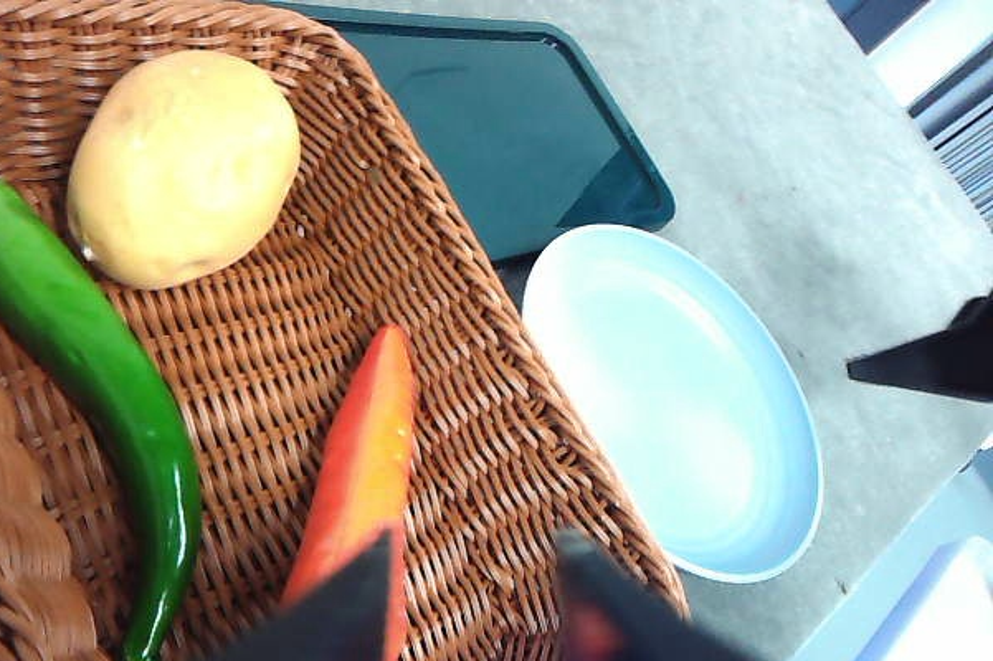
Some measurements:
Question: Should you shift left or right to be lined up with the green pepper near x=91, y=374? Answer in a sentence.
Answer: The side of the gripper that the green pepper near x=91, y=374 is on is the left.

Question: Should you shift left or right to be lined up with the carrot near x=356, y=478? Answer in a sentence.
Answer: The side of the gripper that the carrot near x=356, y=478 is on is the left.

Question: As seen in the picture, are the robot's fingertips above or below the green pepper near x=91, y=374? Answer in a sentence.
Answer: In the picture, the robot's fingertips are below the green pepper near x=91, y=374.

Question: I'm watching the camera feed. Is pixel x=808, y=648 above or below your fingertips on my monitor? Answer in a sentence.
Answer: In the photo, pixel x=808, y=648 is below the fingertips.

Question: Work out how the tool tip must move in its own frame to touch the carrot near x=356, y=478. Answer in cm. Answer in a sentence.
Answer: In the end effector's own frame, reaching the carrot near x=356, y=478 takes a move of 4.0 centimetres to the left, 4.1 centimetres down and 10.9 centimetres forward.

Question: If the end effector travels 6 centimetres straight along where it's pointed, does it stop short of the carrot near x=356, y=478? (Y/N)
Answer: Y

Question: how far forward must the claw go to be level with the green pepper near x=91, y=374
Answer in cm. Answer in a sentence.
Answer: Along the tool axis, the green pepper near x=91, y=374 sits beyond the tool tip by 9.3 centimetres.

